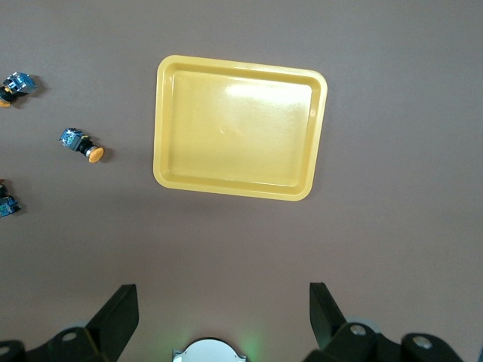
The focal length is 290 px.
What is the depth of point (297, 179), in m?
0.634
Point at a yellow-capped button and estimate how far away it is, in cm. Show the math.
Position in the image: (81, 145)
Edge pixels: (78, 151), (88, 136)
Apparent span = √((88 − 78)² + (151 − 136)²) = 18 px
Real span ≈ 3.7 cm
Distance from the camera = focal length × real span ÷ apparent span = 290 × 3.7 ÷ 18 = 59.6 cm
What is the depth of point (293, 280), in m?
0.689
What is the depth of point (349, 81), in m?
0.588
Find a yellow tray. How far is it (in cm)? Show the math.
Position in the image: (241, 66)
Edge pixels: (155, 120), (320, 137)
Apparent span = √((320 − 155)² + (137 − 120)²) = 166 px
Real span ≈ 33.3 cm
Distance from the camera = focal length × real span ÷ apparent span = 290 × 33.3 ÷ 166 = 58.2 cm
